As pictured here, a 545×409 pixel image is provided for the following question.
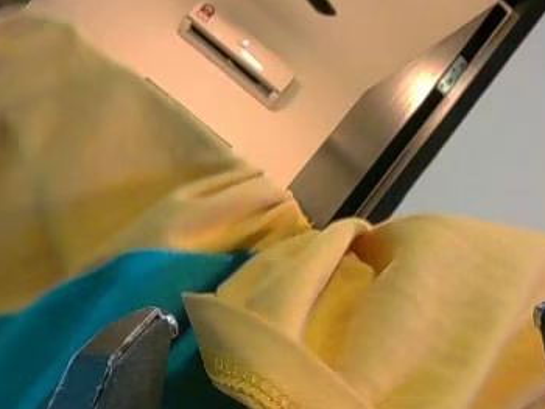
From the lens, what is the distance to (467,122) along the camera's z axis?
104.0cm

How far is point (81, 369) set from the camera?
85 mm

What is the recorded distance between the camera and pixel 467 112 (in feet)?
3.446

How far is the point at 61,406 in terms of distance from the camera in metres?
0.078

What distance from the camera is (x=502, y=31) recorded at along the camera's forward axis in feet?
3.757

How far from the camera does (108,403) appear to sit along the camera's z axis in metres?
0.081
